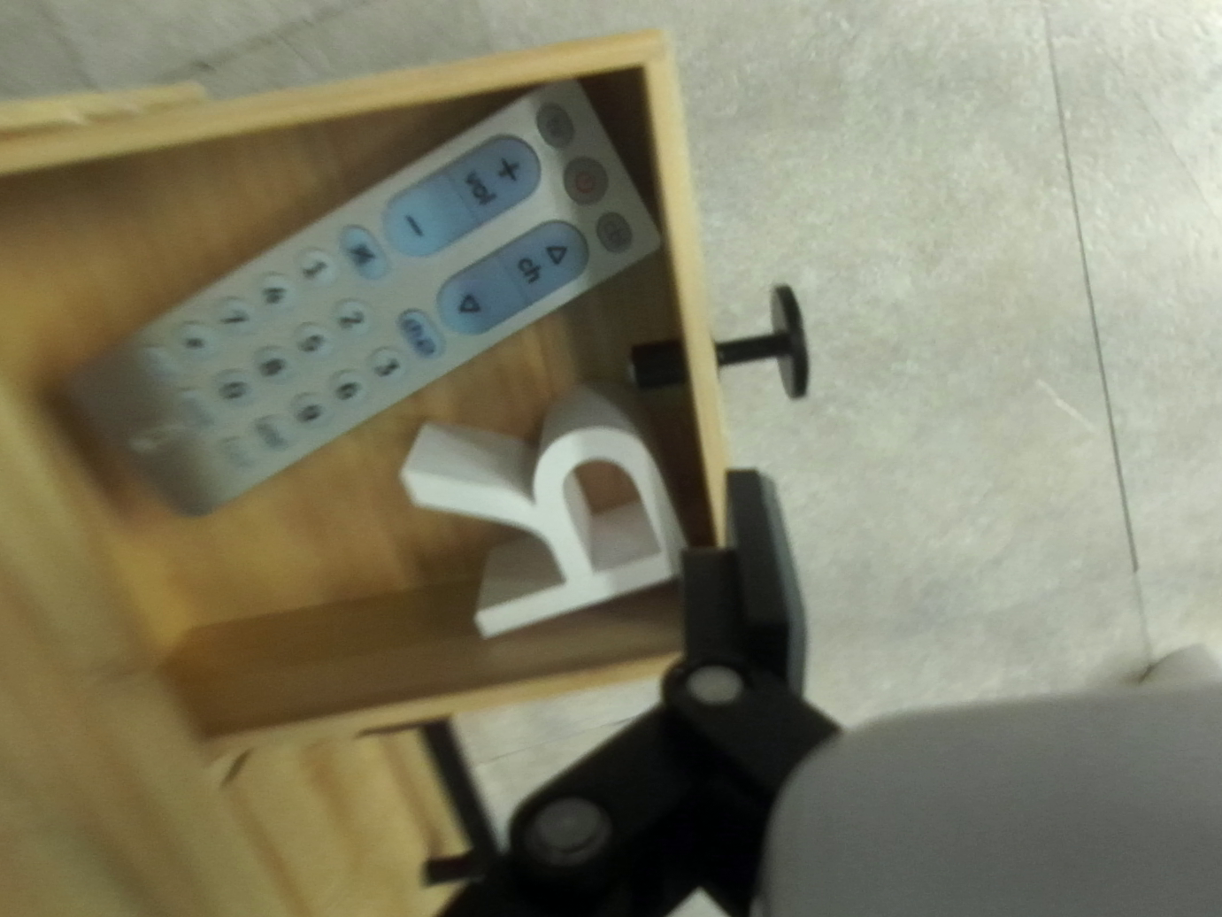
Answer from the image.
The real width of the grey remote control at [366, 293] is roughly 4.7 cm.
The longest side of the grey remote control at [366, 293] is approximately 15.1 cm.
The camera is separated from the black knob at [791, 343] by 24.9 cm.
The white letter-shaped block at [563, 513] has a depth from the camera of 25.0 cm.
